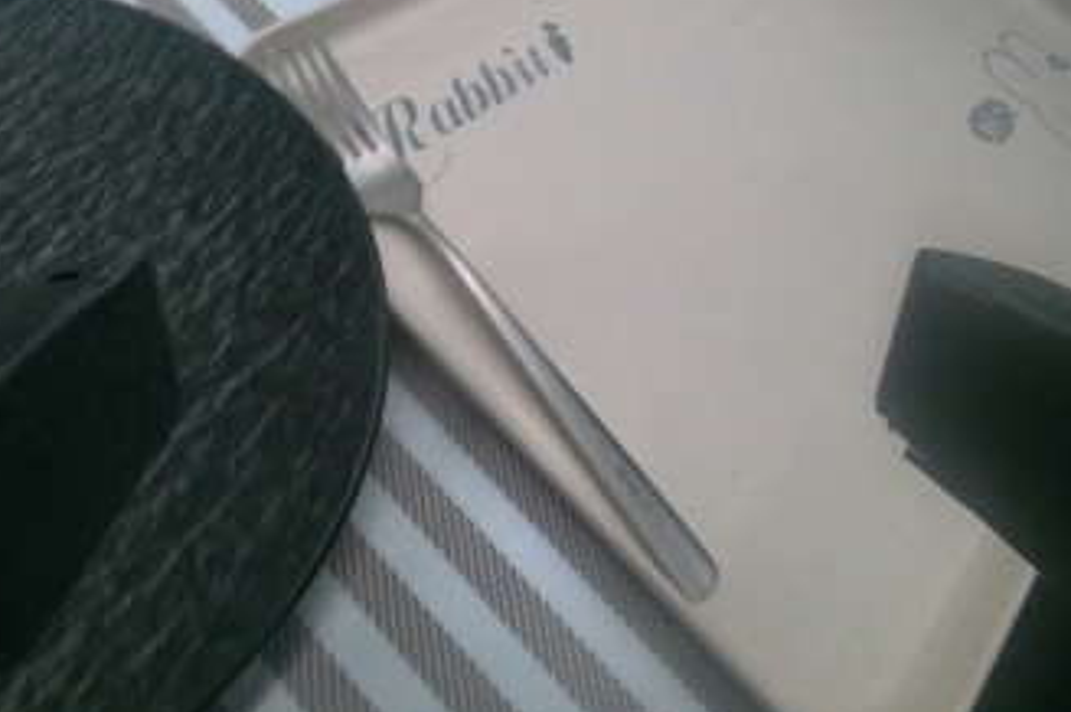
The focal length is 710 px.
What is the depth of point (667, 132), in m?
0.250
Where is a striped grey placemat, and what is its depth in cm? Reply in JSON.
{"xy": [475, 625], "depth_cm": 16.8}
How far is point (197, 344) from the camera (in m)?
0.166
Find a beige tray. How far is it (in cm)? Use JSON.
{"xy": [693, 194], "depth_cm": 24.0}
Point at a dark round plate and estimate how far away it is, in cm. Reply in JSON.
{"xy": [27, 129], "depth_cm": 18.5}
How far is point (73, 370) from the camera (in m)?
0.067
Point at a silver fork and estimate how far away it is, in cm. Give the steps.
Pixel: (308, 73)
Opposite edges: (283, 46), (701, 598)
Size in the image = √((701 - 283)² + (598 - 46)²) = 692 px
Physical size ≈ 20.6 cm
Depth = focal length · physical size / size in the image = 710 · 20.6 / 692 = 21.1 cm
